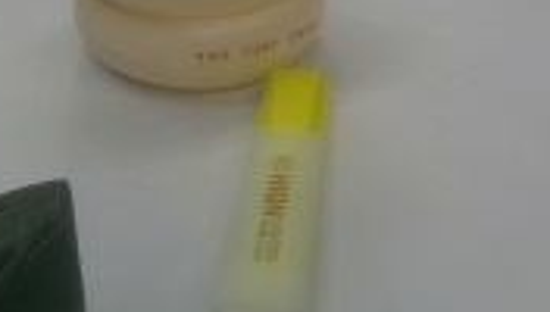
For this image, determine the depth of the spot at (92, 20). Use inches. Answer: about 10.4 in
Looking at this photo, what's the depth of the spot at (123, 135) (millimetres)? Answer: about 252 mm
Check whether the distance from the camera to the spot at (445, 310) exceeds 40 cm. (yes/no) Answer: no
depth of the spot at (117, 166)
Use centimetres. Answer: about 23.9 cm
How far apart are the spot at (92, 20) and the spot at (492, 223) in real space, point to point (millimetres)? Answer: about 165 mm
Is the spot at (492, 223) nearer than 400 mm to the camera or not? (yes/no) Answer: yes
